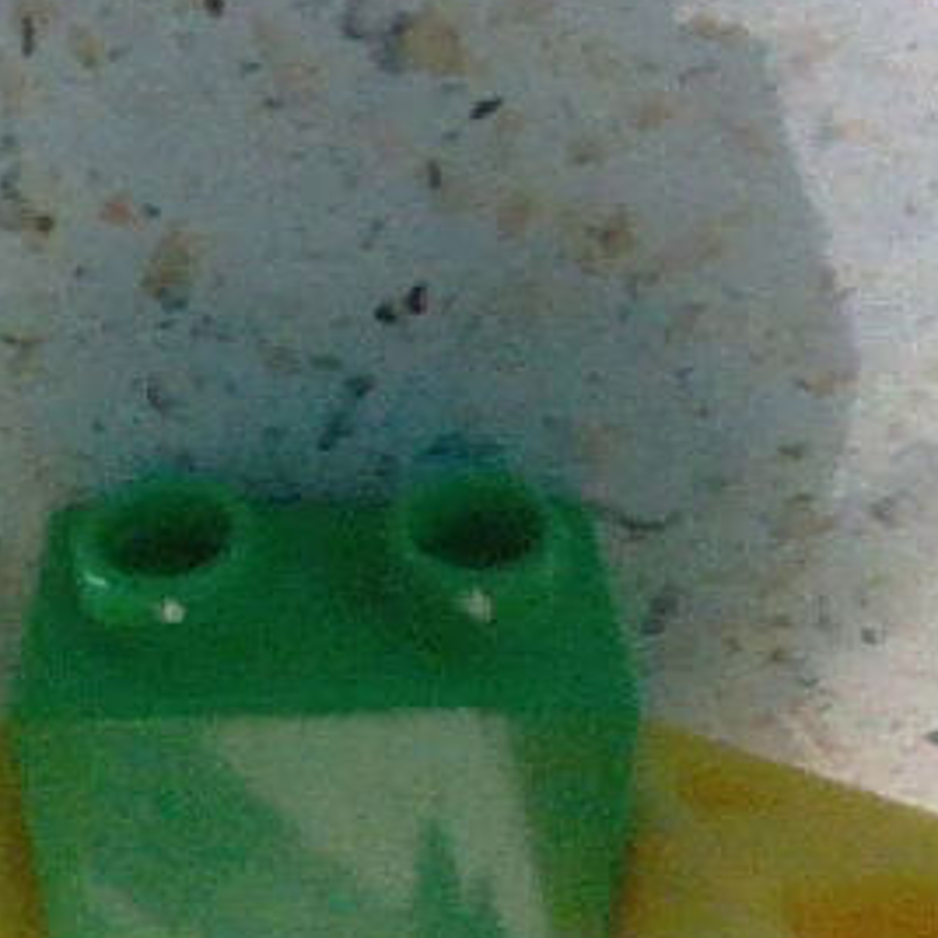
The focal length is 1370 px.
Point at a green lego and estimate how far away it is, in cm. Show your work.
Location: (327, 733)
Edge pixels: (24, 805), (626, 791)
Size in pixels = sqrt((626 - 24)**2 + (805 - 791)**2) = 602 px
Physical size ~ 3.1 cm
Distance from the camera = focal length * physical size / size in pixels = 1370 * 3.1 / 602 = 7.1 cm
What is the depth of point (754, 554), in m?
0.081
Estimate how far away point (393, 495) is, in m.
0.079
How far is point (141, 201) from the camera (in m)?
0.069
